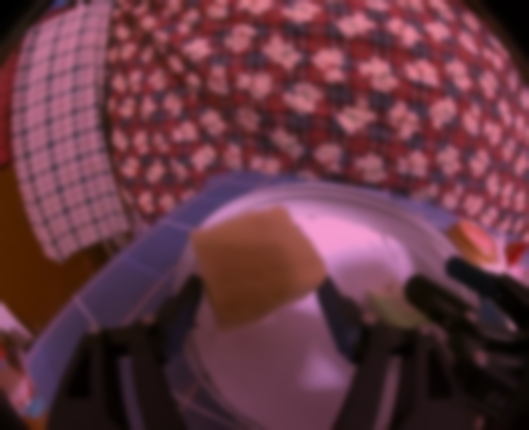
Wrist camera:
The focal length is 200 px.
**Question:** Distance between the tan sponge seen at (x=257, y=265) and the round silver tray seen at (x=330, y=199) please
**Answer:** 201 mm

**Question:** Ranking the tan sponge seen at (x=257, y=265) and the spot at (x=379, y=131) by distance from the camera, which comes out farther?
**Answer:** The spot at (x=379, y=131)

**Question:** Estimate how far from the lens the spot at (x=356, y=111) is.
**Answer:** 309 mm

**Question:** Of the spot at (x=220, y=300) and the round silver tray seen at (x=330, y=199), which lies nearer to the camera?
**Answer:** The spot at (x=220, y=300)

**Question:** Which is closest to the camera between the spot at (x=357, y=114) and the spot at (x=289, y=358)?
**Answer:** The spot at (x=289, y=358)

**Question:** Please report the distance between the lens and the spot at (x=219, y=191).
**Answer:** 390 mm

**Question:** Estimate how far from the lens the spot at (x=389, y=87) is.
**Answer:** 250 mm

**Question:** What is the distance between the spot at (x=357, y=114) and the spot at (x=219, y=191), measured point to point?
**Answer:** 312 mm

